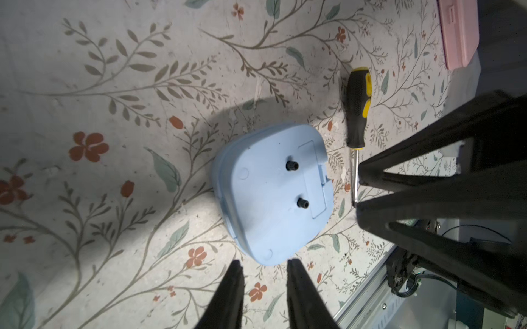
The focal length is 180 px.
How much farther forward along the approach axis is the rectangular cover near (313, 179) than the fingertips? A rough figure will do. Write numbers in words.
six centimetres
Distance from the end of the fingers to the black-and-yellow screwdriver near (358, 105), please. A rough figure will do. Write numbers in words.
eighteen centimetres
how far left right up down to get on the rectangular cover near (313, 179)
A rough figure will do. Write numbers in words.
right by four centimetres, up by one centimetre
